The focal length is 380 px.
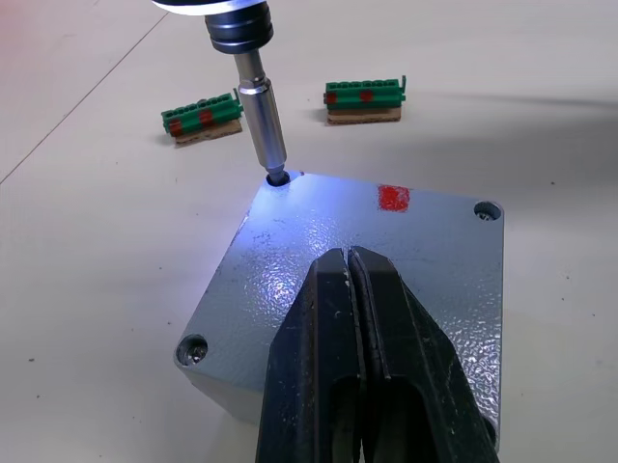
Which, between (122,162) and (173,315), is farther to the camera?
(122,162)

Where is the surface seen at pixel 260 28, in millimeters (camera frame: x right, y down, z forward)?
(-11, -45, 84)

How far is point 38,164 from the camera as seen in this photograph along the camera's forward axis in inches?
9.10

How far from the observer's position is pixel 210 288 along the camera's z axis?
4.03 inches

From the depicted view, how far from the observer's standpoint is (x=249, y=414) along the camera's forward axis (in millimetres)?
115

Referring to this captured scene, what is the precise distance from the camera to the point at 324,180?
4.83 inches

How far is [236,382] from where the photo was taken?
3.39 inches

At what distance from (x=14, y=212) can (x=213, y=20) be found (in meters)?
0.19

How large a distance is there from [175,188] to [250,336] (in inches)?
5.42

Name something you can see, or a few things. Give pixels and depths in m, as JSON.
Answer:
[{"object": "lid", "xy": [435, 256], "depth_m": 0.102}]

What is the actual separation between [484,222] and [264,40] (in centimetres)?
7.6

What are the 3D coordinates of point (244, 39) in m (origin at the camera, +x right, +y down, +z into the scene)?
(-0.014, -0.042, 0.083)

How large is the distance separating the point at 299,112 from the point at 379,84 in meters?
0.05

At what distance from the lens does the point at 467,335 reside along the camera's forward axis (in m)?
0.09

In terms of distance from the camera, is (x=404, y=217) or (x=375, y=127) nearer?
(x=404, y=217)

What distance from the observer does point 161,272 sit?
17.2 centimetres

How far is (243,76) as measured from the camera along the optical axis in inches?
3.73

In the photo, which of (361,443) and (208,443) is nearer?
(361,443)
